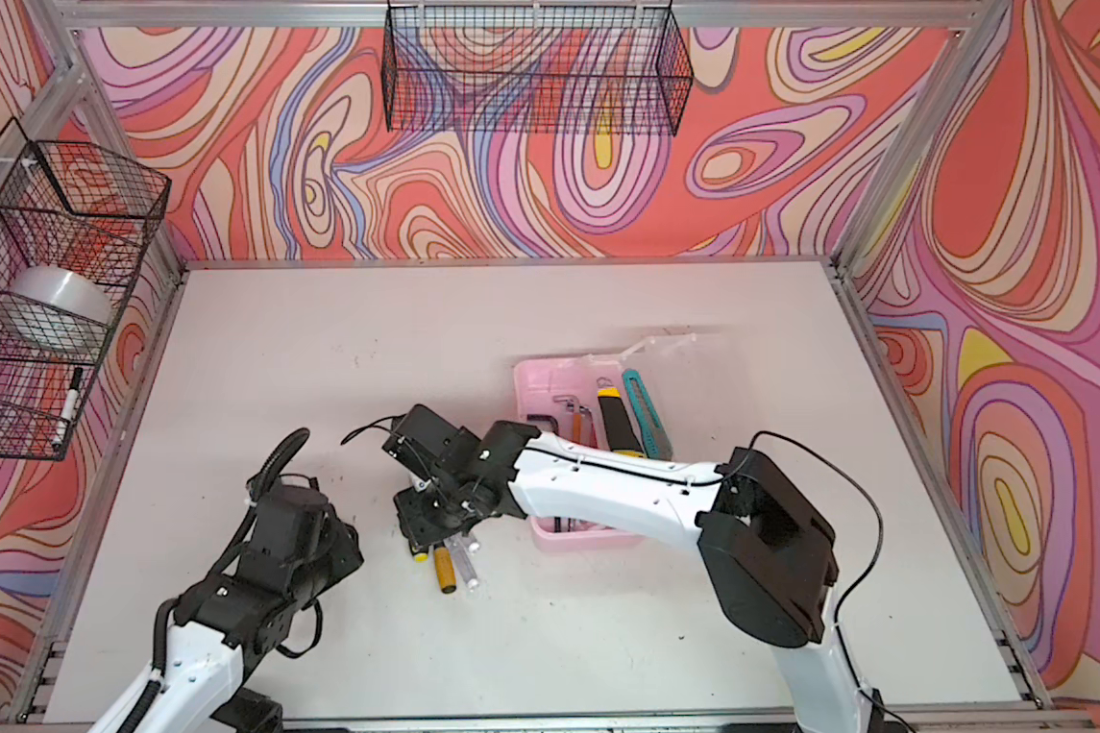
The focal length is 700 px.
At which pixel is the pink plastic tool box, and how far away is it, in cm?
(571, 398), 103.0 cm
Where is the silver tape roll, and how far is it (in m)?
(60, 297), 0.745 m
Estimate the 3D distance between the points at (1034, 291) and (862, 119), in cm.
36.9
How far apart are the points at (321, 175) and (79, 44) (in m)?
0.368
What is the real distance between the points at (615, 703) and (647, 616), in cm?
11.3
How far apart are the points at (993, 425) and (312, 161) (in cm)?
104.8
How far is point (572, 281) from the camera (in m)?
1.273
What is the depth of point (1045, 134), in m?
0.837
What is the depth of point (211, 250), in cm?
125.7
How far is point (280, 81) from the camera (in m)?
1.023
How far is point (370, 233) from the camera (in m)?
1.236
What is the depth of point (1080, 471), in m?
0.782
